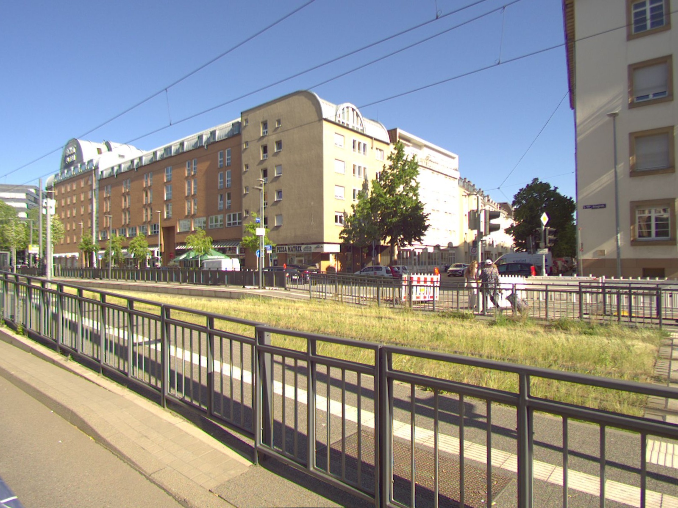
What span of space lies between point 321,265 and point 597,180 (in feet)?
91.0

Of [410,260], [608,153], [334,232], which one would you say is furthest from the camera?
[410,260]

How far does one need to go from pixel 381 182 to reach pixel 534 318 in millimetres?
37959

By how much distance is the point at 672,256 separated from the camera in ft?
65.2

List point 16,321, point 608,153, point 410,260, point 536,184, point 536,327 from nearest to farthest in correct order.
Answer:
1. point 16,321
2. point 536,327
3. point 608,153
4. point 536,184
5. point 410,260

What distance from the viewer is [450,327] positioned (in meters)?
9.83

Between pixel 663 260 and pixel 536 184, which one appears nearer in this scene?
pixel 663 260

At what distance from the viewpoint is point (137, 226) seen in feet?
225

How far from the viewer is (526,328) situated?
9.99 metres

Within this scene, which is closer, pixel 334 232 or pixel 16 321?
pixel 16 321

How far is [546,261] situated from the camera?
37033 mm

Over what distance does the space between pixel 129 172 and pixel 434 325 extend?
72.9 m

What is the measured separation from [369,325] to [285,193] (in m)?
37.4

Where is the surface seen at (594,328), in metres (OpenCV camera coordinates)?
(5.49, 1.56, 9.56)

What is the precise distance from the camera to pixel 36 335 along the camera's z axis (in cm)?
666

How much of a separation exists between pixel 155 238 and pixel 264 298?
55.7 meters

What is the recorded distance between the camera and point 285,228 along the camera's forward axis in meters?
46.1

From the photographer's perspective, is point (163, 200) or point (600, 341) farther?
point (163, 200)

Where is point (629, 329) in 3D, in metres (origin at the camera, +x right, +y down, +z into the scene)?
(5.94, 1.51, 9.14)

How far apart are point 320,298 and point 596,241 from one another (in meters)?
14.4

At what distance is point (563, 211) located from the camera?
53.0 meters

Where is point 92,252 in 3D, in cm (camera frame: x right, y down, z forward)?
(-4138, -16, 6818)

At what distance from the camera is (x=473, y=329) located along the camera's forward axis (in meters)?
9.39
